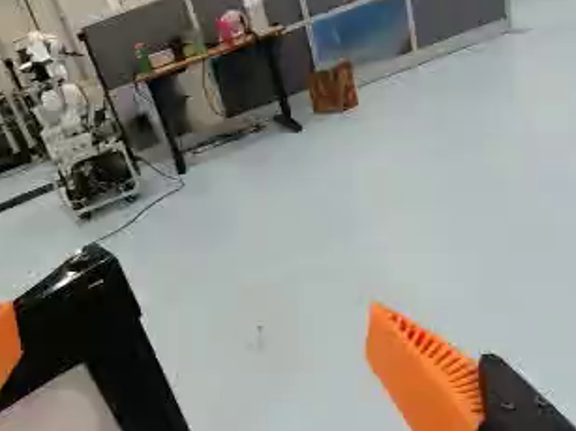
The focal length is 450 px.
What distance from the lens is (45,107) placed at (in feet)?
7.959

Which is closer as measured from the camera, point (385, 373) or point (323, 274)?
point (385, 373)

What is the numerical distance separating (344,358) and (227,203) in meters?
1.376

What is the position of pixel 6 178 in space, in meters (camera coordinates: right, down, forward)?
(-3.405, -0.433, 4.898)

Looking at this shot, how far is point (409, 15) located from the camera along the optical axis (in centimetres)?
398.2

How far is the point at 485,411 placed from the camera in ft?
0.436

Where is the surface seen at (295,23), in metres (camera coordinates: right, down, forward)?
(0.047, -1.554, 3.717)

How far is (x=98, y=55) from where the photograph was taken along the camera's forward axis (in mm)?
3129

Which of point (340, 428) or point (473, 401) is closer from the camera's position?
point (473, 401)

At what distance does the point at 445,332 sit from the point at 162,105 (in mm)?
2619

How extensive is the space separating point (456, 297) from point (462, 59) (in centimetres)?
310.6

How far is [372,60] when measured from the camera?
4.021 metres

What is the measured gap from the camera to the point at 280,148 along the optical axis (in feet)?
10.142

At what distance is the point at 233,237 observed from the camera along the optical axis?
203.8 centimetres

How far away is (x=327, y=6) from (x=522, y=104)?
1823 mm

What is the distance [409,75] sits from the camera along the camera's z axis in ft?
12.687

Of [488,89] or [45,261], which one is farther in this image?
[488,89]

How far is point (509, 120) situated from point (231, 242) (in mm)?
1515

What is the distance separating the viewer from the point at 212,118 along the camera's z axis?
12.009ft

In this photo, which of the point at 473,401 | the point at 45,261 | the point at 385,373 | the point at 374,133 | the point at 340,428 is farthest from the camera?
the point at 374,133

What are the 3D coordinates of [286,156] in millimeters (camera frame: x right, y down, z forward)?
(-24, -367, 2910)

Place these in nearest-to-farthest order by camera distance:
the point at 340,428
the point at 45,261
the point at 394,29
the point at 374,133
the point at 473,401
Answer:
the point at 473,401
the point at 340,428
the point at 45,261
the point at 374,133
the point at 394,29

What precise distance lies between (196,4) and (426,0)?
1.938 meters
